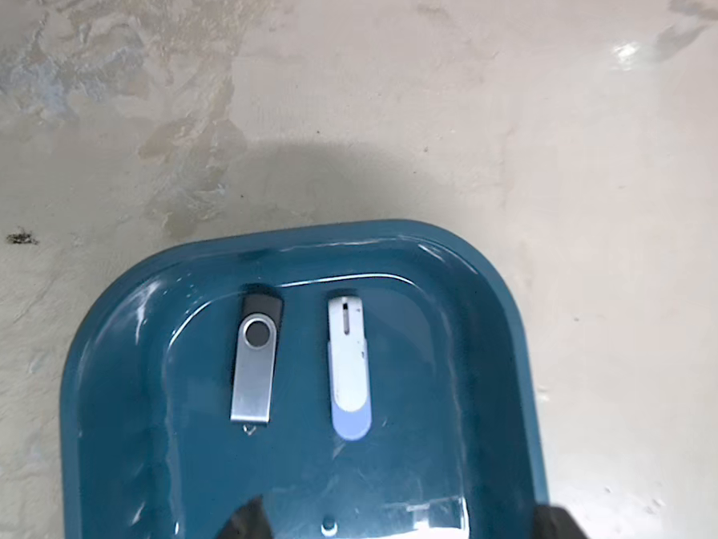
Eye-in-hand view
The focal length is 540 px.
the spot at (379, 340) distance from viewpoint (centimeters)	25.6
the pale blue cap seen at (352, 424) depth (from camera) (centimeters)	24.8
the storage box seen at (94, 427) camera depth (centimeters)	20.0
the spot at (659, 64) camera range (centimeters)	26.5
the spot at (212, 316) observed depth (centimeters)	25.2
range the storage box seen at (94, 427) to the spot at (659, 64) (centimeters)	30.0
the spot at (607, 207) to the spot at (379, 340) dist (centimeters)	13.2
